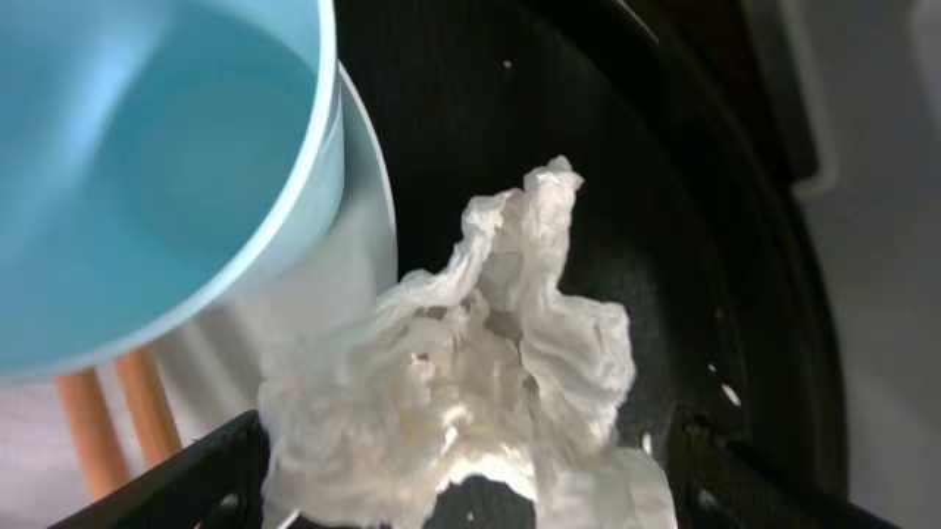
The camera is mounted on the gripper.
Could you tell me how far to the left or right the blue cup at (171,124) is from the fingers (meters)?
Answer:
Around 0.086 m to the left.
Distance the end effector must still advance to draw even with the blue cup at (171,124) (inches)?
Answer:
2.7 in in the pointing direction.
